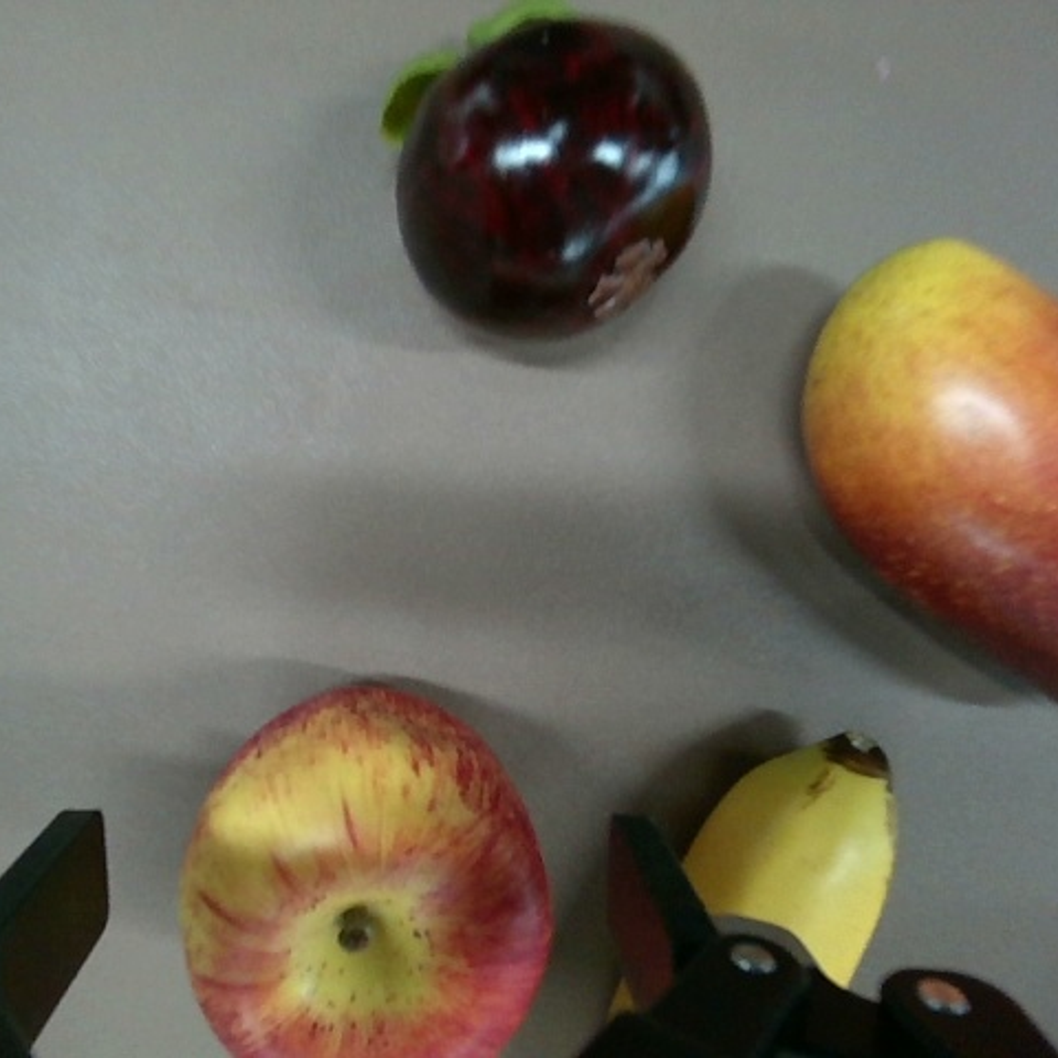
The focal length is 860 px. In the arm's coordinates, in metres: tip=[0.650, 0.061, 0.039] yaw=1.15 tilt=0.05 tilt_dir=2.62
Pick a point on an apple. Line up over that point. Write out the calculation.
Apple: pixel (366, 871)
Where the gripper would land: (356, 861)
Error right in the image: about 0.003 m
Error up in the image: about 0.005 m
Image right, in the arm's axes = (cos(yaw), sin(yaw)) = (cos(1.15), sin(1.15)) = (0.408, 0.913)
Image up, in the arm's axes = (-sin(yaw), cos(yaw)) = (-0.913, 0.408)
Move = error right * image right + error up * image up = 0.003 * (0.408, 0.913) + 0.005 * (-0.913, 0.408) = (-0.003, 0.005) m
New position = tip + move = (0.650, 0.061) + (-0.003, 0.005) = (0.647, 0.066) m
Length of the move = sqrt((-0.003)^2 + 0.005^2) = 0.006 m
Already lined up (within 0.02 m)? 0.006 < 0.02, so yes
